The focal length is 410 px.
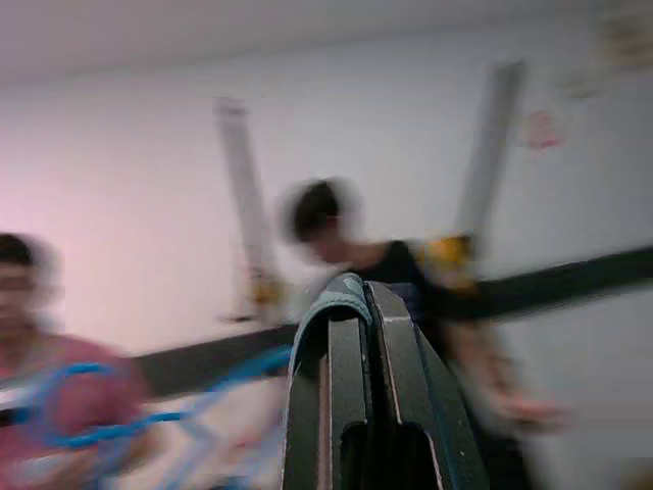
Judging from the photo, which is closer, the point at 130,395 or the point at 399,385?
the point at 399,385

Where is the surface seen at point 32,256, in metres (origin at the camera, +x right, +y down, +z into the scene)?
(-0.656, 0.037, 0.922)

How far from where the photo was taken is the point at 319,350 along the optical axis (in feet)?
0.276

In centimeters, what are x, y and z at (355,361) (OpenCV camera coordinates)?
(0.5, 2.2, 7.5)

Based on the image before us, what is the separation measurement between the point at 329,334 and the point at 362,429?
22 mm

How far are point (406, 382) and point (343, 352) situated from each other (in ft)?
0.041

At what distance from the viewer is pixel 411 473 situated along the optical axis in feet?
0.223

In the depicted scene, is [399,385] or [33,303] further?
[33,303]

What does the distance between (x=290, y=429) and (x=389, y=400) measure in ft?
0.057

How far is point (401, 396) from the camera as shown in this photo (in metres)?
0.071

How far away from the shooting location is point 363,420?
0.065 m

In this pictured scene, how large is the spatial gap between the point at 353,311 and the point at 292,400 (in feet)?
0.073

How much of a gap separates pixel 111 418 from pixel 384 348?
105.0 centimetres

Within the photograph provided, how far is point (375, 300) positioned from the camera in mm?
95

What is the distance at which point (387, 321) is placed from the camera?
87 mm

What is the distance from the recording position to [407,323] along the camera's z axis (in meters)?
0.087

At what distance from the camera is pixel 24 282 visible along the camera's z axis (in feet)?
2.947

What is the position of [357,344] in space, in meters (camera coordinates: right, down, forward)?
(0.006, 0.020, 0.079)

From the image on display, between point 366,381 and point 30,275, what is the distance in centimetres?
106.2

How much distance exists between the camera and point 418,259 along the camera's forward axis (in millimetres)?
1189
